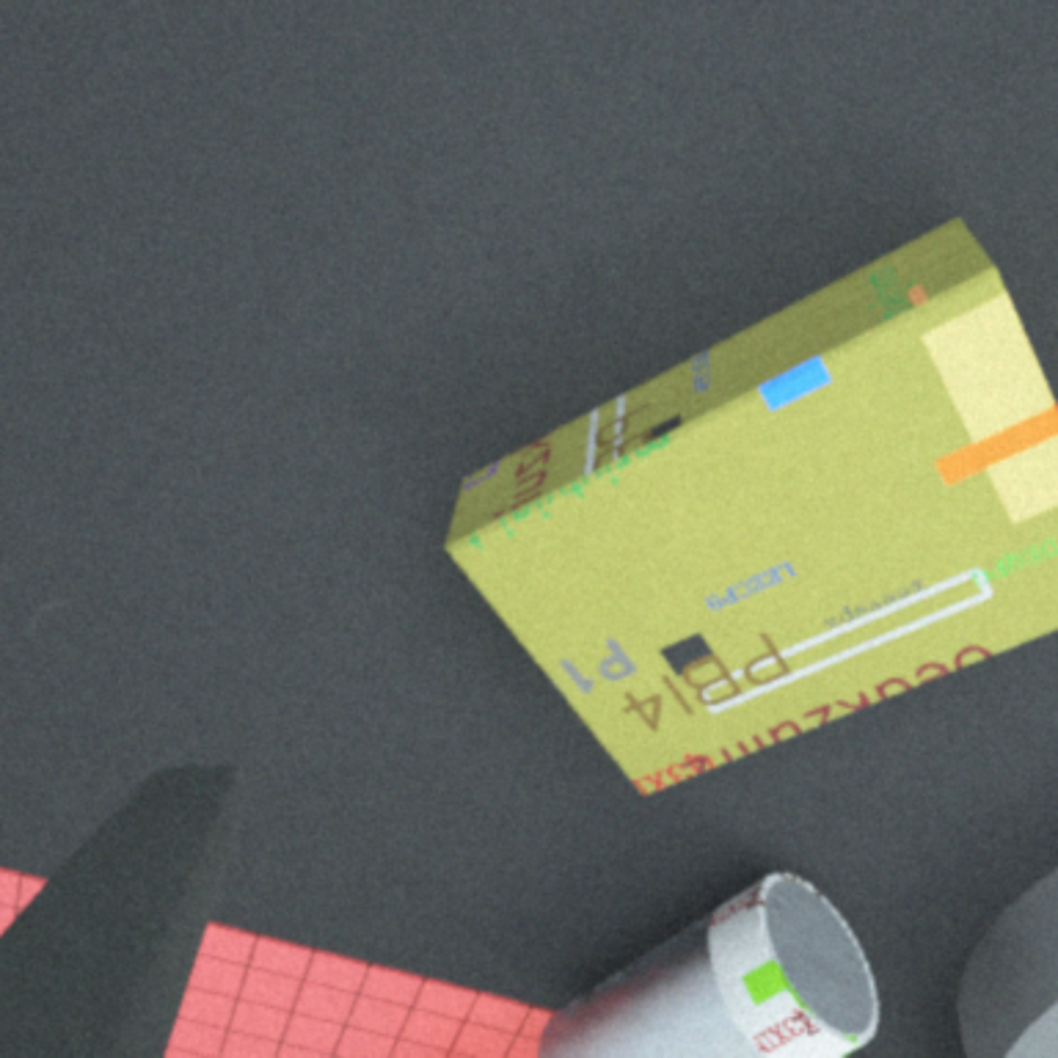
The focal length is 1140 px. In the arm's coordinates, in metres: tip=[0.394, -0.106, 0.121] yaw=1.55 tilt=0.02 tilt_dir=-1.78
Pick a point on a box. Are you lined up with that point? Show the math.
Box: at (797, 519)
Going straight down, the gripper lands at: (703, 474)
Error right in the picture ~ 0.013 m
Error up in the picture ~ -0.007 m
Picture right, in the arm's axes = (cos(yaw), sin(yaw)) = (cos(1.55), sin(1.55)) = (0.021, 1.000)
Picture up, in the arm's axes = (-sin(yaw), cos(yaw)) = (-1.000, 0.021)
Move = error right * picture right + error up * picture up = 0.013 * (0.021, 1.000) + (-0.007) * (-1.000, 0.021) = (0.007, 0.013) m
Goal = tip + move = (0.394, -0.106) + (0.007, 0.013) = (0.401, -0.093) m
Length of the move = sqrt(0.007**2 + 0.013**2) = 0.015 m
Lined up (within 0.02 m)? 0.015 < 0.02, so yes
